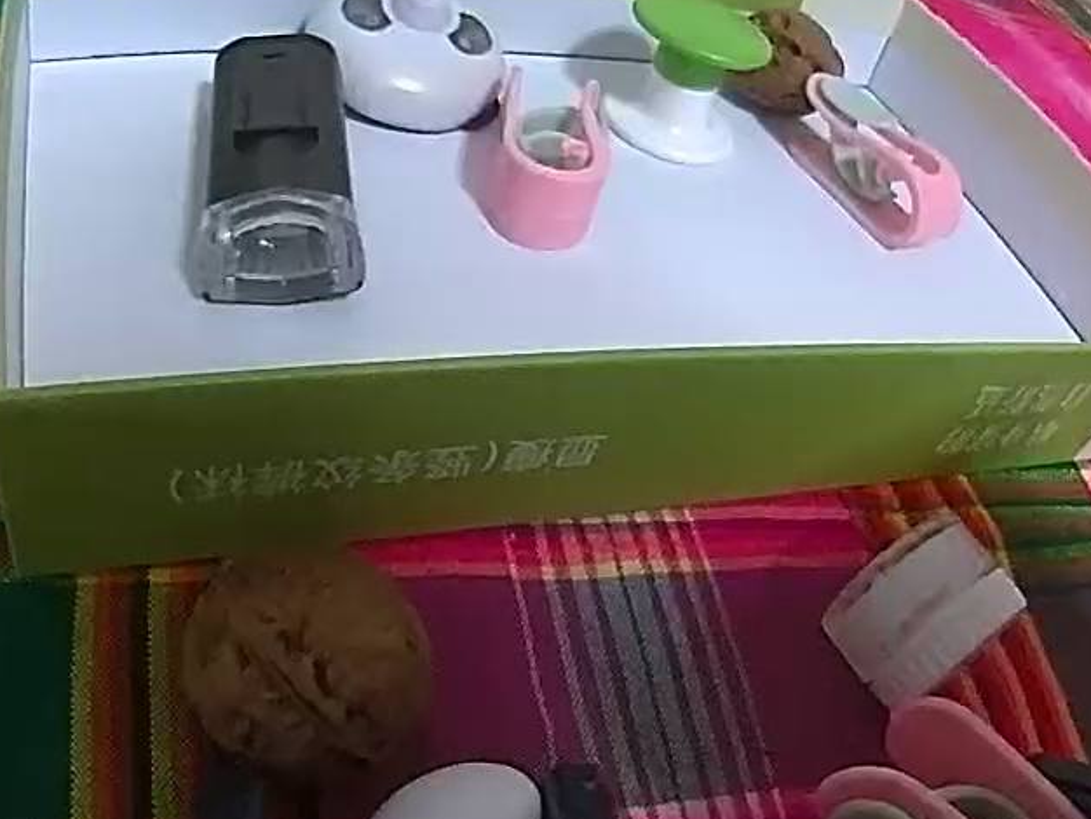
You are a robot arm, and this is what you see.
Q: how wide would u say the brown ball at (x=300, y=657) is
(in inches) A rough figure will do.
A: approximately 1 in
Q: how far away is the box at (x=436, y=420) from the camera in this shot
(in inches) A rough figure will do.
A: approximately 5 in
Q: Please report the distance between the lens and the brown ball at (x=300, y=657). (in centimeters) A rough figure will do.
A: approximately 12 cm
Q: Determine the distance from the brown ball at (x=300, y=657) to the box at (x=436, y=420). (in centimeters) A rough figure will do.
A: approximately 4 cm
